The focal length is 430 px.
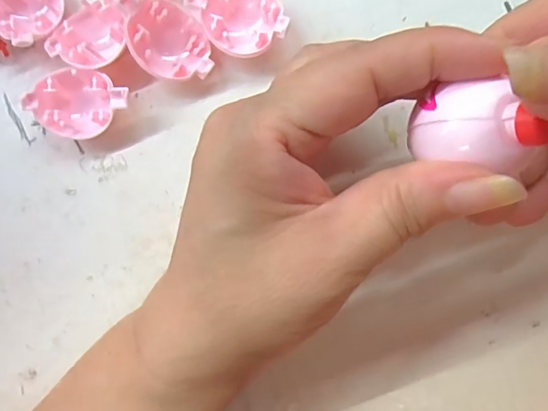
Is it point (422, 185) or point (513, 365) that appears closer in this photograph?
point (422, 185)

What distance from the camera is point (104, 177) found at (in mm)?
190

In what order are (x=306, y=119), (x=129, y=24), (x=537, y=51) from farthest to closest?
(x=129, y=24)
(x=306, y=119)
(x=537, y=51)

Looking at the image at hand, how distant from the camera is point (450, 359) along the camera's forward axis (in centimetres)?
17.9

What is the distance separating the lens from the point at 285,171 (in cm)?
11.3

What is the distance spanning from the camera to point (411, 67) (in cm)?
10.9

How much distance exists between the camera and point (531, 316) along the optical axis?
0.177 meters

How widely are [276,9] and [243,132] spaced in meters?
0.085

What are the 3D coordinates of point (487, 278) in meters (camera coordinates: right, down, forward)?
(0.089, 0.030, 0.177)

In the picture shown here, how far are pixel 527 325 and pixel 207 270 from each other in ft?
0.459

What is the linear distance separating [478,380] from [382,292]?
0.176 feet

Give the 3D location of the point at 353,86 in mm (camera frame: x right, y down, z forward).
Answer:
(20, -30, 109)

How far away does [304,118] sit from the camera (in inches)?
4.32

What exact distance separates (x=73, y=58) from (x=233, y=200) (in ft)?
0.362

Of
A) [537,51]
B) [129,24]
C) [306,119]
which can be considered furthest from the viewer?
[129,24]

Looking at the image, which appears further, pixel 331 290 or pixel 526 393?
pixel 526 393

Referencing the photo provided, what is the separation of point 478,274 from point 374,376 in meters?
0.061

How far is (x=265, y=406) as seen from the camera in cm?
18.6

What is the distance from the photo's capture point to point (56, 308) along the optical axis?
19.3 cm

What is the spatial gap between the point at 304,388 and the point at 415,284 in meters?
0.064

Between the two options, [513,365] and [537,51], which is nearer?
[537,51]

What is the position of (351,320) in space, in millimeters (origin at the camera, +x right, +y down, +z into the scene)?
(33, 48, 181)

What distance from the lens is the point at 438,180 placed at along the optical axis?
0.113m
